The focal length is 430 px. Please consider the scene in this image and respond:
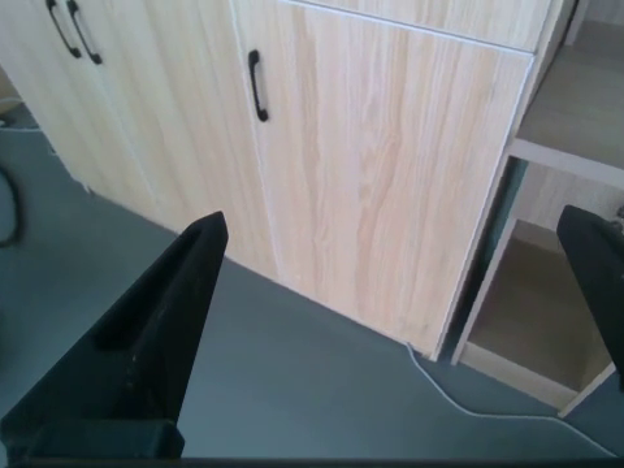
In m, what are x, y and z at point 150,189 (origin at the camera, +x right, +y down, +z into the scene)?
(-0.418, -0.116, 1.167)

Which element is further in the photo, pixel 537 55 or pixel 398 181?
pixel 398 181

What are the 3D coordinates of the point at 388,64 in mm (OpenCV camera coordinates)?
(104, -228, 573)

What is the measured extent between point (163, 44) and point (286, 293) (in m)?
0.670

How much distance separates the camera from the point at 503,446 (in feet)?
3.021

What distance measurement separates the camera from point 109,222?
4.465 ft

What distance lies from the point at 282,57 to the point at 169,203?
628mm

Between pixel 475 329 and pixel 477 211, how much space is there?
44.2 centimetres

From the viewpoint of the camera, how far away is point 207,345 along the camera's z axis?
1.102 metres

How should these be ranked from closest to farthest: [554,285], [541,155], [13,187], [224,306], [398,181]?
[541,155] < [398,181] < [554,285] < [224,306] < [13,187]

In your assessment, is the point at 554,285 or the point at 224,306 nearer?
the point at 554,285

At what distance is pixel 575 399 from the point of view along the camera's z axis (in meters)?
0.876

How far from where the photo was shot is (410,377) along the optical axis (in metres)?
1.028

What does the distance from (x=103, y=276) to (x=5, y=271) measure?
0.905 feet

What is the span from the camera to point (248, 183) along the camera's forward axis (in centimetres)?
91.5

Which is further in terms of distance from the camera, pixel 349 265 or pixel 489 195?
pixel 349 265

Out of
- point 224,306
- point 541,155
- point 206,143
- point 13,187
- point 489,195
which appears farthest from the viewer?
point 13,187

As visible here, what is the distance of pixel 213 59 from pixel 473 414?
3.030 feet

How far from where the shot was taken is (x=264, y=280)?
1219 millimetres

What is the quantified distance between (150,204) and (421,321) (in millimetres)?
797

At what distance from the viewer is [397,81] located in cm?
58.2

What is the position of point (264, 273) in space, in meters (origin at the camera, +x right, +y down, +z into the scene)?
(-0.121, 0.106, 1.149)

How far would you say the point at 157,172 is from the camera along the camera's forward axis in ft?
3.562
